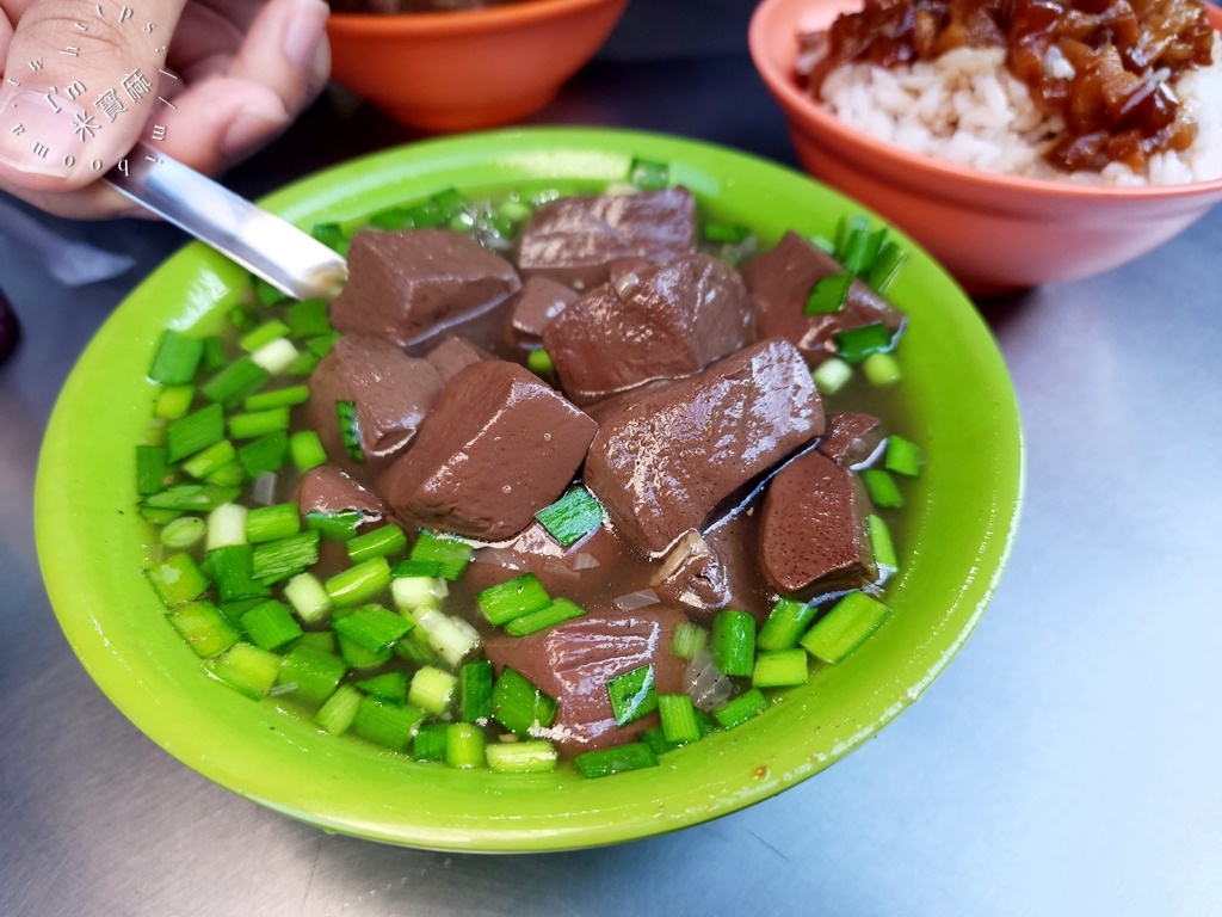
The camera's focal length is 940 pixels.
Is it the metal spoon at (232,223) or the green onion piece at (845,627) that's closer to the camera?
green onion piece
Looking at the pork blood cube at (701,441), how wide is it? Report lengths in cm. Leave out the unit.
2.2
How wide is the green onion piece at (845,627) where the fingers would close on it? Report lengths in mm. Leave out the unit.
7
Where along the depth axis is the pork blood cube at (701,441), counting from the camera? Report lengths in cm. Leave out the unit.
16.5
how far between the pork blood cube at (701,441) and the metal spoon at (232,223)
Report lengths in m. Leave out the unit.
0.114
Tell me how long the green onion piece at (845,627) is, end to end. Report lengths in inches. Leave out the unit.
0.5
